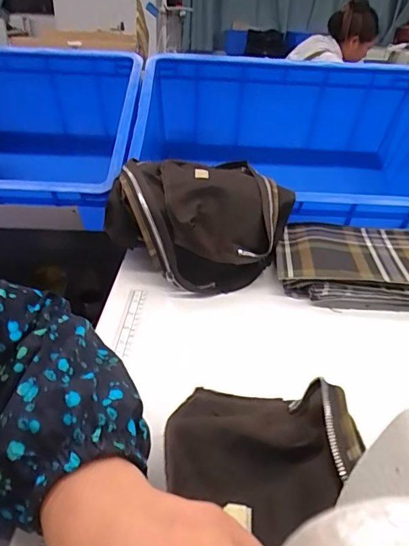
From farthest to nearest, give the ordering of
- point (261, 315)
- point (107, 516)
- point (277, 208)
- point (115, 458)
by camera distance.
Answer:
point (277, 208)
point (261, 315)
point (115, 458)
point (107, 516)

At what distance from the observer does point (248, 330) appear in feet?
1.759

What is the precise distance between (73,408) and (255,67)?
723 millimetres

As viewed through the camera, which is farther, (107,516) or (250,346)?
(250,346)

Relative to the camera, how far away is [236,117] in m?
0.887

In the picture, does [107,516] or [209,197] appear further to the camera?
[209,197]

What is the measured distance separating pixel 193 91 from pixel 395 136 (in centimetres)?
41.2

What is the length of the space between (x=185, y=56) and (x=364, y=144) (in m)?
0.411

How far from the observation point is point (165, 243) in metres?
0.527

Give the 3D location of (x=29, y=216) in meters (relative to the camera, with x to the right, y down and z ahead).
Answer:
(-0.261, -0.084, 0.658)

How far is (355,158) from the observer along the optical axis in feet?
3.121

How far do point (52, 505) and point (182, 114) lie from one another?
2.559ft

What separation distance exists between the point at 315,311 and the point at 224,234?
145 millimetres

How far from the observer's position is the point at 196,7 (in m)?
2.508

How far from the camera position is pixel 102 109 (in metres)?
0.840

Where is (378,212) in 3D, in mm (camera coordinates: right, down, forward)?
(261, -90, 661)

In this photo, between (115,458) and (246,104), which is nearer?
(115,458)

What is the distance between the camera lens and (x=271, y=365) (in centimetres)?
53.1

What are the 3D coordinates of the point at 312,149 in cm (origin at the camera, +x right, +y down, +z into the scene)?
(23.4, -26.5, 95.1)

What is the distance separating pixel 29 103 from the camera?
0.855 meters

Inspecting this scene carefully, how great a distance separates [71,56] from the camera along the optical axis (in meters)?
0.784

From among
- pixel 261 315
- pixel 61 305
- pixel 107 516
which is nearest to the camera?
pixel 107 516

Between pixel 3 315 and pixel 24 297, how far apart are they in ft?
0.111
